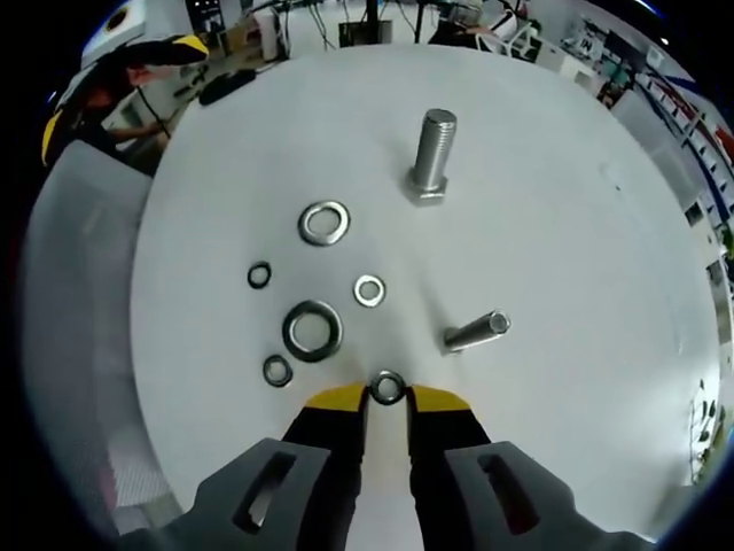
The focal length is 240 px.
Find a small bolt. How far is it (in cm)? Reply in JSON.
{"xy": [476, 331], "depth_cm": 8.7}
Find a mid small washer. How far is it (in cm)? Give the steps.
Location: (369, 290)
Edge pixels: (354, 288), (384, 294)
Span in the image = √((384 − 354)² + (294 − 288)²) = 31 px
Physical span ≈ 1.8 cm
Depth = focal length × physical span ÷ span in the image = 240 × 1.8 ÷ 31 = 13.9 cm
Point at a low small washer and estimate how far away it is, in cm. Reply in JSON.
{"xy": [276, 370], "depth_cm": 12.3}
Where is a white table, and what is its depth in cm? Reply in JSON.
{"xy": [219, 150], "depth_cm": 19.4}
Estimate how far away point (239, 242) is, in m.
0.152
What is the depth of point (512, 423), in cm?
11.1
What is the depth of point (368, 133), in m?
0.192
